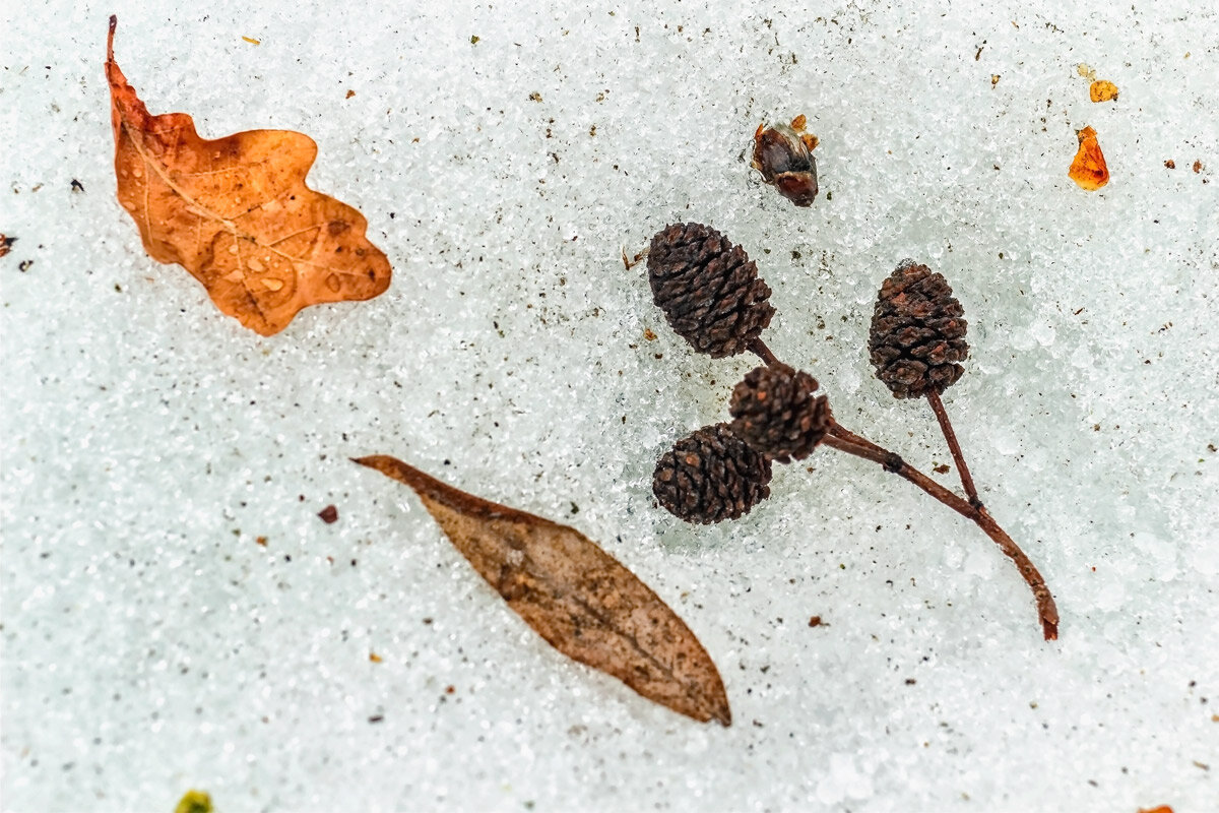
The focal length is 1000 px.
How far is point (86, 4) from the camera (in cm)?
12.4
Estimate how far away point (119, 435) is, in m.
0.116
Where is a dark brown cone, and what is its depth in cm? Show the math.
Pixel: (916, 333)
Edge pixels: (912, 261), (920, 396)
Span in pixels = √((920 − 912)² + (396 − 261)²) = 135 px
True span ≈ 1.6 cm
Distance from the camera = focal length × true span ÷ span in pixels = 1000 × 1.6 ÷ 135 = 11.9 cm
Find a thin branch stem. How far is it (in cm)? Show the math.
Pixel: (958, 506)
Edge pixels: (831, 423), (1055, 606)
Span in pixels = √((1055 − 831)² + (606 − 423)²) = 289 px
True span ≈ 3.5 cm
Distance from the camera = focal length × true span ÷ span in pixels = 1000 × 3.5 ÷ 289 = 12.1 cm
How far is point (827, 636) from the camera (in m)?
0.120
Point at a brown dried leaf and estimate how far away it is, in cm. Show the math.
Pixel: (574, 593)
Edge pixels: (377, 454), (727, 707)
Span in pixels = √((727 − 377)² + (707 − 454)²) = 432 px
True span ≈ 5.0 cm
Distance from the camera = focal length × true span ÷ span in pixels = 1000 × 5.0 ÷ 432 = 11.6 cm
